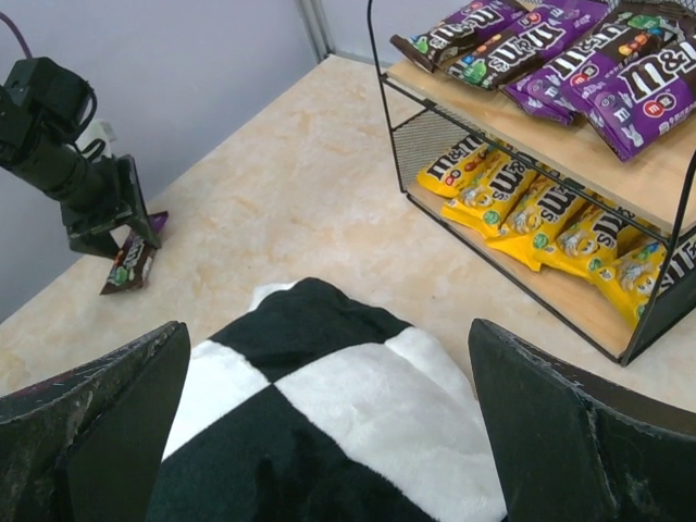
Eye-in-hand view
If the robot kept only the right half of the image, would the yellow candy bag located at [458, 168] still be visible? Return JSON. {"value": "yes"}
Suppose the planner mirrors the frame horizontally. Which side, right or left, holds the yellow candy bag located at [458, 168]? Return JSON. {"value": "left"}
